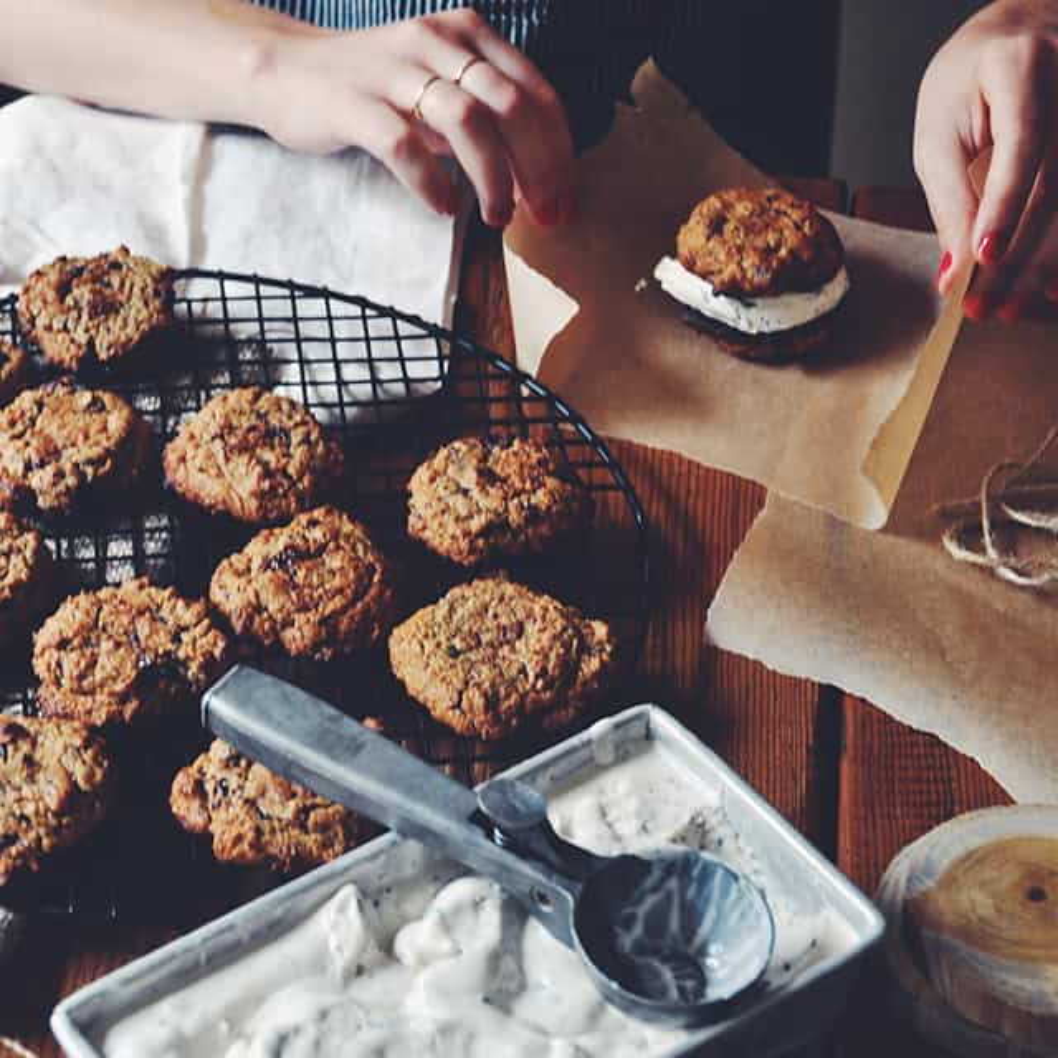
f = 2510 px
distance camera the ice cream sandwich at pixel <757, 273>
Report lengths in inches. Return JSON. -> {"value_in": 40.8}
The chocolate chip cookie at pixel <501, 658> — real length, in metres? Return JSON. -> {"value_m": 0.077}
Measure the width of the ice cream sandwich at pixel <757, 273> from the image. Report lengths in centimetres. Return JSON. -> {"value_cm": 7.3}
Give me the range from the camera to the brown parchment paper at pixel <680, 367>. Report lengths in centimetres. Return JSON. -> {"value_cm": 106.2}
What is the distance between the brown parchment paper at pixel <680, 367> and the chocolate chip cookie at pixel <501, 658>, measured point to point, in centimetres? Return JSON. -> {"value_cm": 23.7}
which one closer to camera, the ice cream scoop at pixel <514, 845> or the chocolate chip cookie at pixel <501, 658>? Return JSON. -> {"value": "ice cream scoop"}
